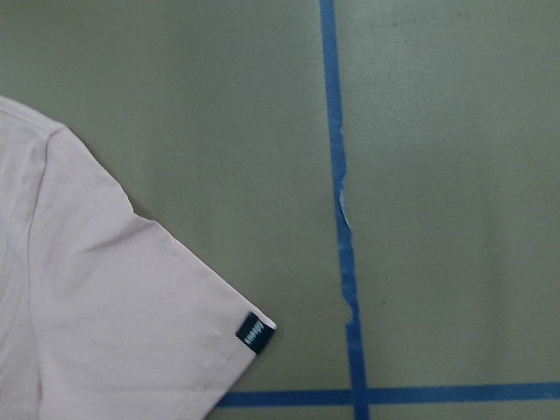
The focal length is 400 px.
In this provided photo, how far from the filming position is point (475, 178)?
261mm

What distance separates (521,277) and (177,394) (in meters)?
0.235

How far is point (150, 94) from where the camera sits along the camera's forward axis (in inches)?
11.83

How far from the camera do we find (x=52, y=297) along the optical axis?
0.959 feet

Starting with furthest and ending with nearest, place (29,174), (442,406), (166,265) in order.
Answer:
(29,174), (166,265), (442,406)

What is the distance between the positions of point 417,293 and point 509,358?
0.066 metres

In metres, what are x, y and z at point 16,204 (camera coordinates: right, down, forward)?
(-0.200, -0.003, 0.305)

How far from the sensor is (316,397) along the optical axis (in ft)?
0.855

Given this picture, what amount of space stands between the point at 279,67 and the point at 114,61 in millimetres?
128

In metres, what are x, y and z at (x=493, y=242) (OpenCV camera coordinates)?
(0.134, 0.022, 0.256)

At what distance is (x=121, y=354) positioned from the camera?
28.1cm

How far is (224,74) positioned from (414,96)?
0.441 feet

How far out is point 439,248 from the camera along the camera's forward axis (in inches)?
10.22

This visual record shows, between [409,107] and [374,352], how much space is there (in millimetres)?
163

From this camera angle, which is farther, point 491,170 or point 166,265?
point 166,265

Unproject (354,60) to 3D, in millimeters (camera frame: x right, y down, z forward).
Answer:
(51, -103, 281)

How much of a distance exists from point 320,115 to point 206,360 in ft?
0.604

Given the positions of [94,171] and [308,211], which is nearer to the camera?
[308,211]

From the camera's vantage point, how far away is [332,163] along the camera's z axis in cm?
27.5

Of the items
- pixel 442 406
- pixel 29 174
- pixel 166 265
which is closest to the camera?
pixel 442 406

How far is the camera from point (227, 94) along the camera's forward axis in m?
0.292

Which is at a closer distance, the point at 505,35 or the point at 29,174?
the point at 505,35

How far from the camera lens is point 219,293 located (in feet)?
0.908
